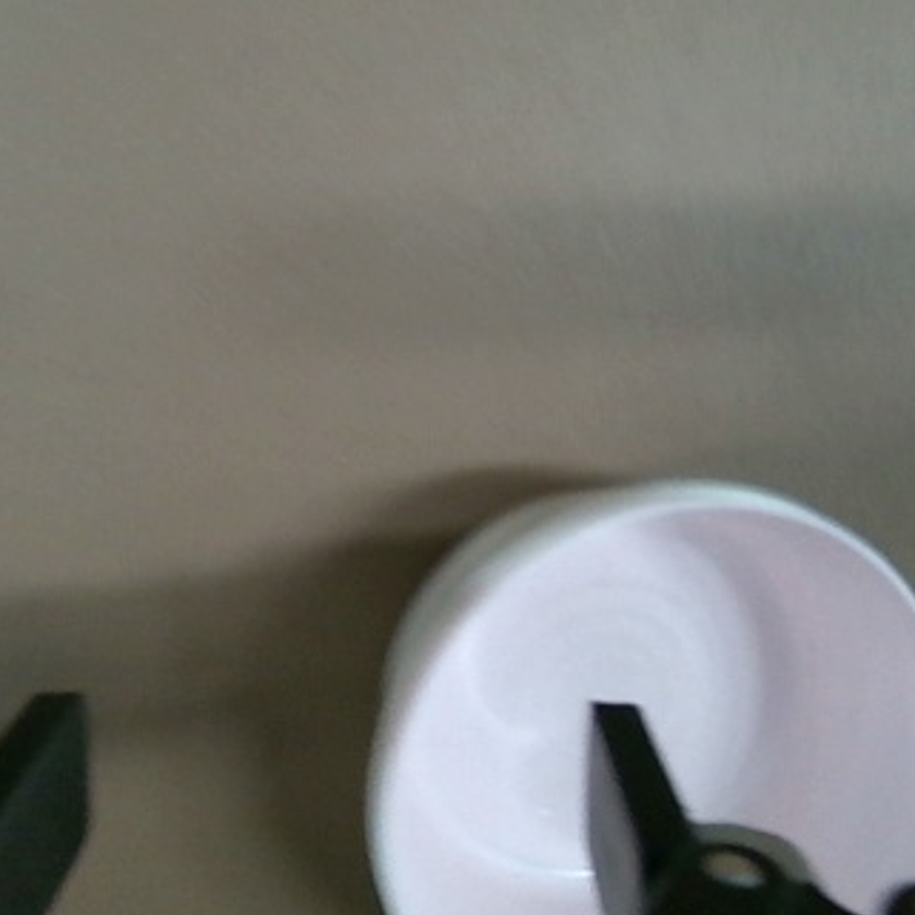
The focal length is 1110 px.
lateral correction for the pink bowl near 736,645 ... right
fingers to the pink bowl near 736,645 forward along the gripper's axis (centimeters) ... 8.1
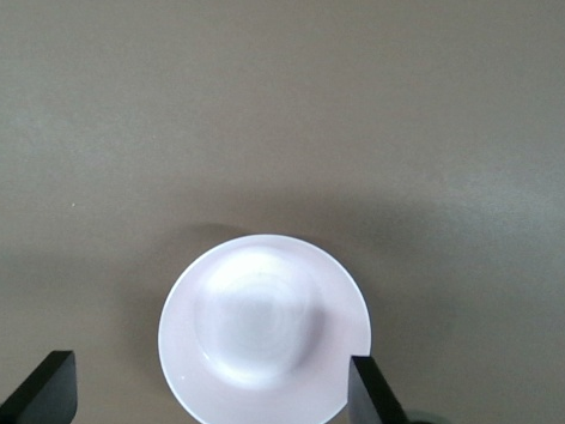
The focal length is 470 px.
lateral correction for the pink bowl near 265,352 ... right
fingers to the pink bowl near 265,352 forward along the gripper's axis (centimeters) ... 13.1
